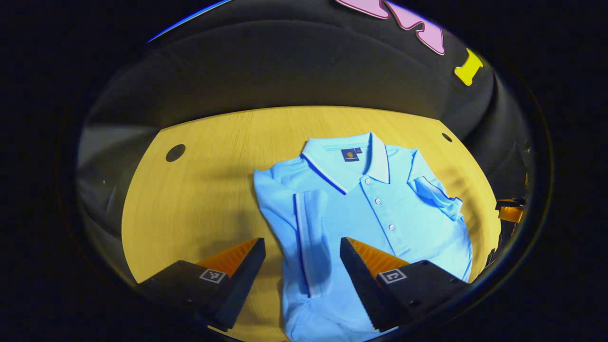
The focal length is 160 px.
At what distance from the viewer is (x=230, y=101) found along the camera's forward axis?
282mm

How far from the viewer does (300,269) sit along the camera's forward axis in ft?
0.454

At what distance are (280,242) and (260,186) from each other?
3.34 inches

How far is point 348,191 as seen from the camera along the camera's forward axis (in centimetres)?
21.1

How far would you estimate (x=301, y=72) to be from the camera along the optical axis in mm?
247

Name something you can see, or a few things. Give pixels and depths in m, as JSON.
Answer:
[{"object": "light blue polo shirt", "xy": [375, 213], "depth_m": 0.191}, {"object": "pale wooden table", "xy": [199, 190], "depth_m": 0.198}]

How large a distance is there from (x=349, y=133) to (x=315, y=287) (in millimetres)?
314

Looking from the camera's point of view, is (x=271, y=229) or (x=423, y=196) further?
(x=423, y=196)

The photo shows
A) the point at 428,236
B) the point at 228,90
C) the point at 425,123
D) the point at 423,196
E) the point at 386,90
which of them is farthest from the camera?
the point at 425,123

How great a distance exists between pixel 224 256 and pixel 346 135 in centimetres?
31.0

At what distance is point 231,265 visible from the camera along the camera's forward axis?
8.0 centimetres

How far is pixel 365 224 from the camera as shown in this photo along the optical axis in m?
0.180

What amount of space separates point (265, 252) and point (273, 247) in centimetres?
3.1

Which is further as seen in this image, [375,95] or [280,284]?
[375,95]

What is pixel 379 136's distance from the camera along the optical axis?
12.54 inches

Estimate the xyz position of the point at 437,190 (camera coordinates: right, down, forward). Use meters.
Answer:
(0.225, 0.032, 0.190)

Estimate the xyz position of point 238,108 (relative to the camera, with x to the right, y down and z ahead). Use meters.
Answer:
(-0.168, -0.182, 0.315)

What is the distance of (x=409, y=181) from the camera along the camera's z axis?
23.3 centimetres
